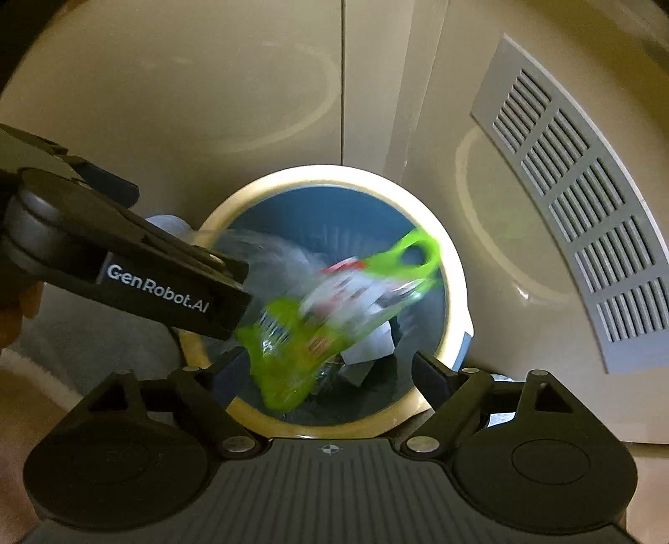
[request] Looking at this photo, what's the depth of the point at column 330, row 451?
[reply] about 0.055 metres
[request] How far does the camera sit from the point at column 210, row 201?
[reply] about 0.342 metres
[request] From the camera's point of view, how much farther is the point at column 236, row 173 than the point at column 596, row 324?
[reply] about 0.167 metres
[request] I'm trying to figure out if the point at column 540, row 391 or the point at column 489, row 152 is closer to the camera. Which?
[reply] the point at column 540, row 391
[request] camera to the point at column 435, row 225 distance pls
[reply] about 0.298 metres
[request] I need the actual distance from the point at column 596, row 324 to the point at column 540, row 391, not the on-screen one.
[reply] about 0.143 metres
